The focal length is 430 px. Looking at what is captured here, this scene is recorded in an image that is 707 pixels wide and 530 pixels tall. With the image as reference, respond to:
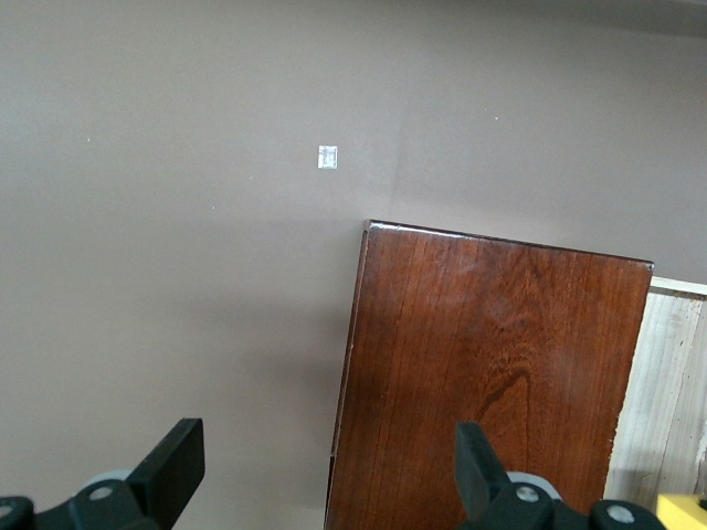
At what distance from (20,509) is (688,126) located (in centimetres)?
75.0

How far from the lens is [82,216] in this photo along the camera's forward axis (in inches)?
22.41

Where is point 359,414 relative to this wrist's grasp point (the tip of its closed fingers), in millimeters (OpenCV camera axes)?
(13, 69, 223)

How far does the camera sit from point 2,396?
593 millimetres

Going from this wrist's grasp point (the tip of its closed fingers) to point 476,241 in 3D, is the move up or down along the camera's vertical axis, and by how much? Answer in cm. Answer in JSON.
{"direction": "up", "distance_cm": 8.7}

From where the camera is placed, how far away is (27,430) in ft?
1.962

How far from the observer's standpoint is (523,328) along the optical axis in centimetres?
38.2

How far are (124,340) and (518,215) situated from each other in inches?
22.36

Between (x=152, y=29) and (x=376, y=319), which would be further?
(x=152, y=29)

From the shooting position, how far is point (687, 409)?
478mm

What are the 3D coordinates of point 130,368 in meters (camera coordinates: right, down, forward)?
(-0.315, 0.137, 0.592)

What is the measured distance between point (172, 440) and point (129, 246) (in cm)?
51.4

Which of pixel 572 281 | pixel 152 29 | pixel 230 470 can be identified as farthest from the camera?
pixel 230 470

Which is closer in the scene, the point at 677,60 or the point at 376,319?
the point at 376,319

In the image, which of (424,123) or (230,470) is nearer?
(424,123)

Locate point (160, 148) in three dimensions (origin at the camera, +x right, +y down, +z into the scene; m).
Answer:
(-0.259, -0.160, 0.562)

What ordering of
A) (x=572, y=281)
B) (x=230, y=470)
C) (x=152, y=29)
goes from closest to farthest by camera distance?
1. (x=572, y=281)
2. (x=152, y=29)
3. (x=230, y=470)

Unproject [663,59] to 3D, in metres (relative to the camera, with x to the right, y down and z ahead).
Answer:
(0.405, -0.279, 0.562)

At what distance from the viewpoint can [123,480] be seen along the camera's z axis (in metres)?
0.112

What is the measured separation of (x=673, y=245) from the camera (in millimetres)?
590

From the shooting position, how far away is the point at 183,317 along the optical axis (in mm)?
586

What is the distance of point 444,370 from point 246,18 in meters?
0.496

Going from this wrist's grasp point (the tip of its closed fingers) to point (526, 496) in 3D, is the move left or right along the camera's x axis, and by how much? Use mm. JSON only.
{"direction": "right", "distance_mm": 51}

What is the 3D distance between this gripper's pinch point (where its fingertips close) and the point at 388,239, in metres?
0.229

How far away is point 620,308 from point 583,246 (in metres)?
0.229

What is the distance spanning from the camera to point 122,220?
0.571 metres

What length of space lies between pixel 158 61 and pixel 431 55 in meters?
0.354
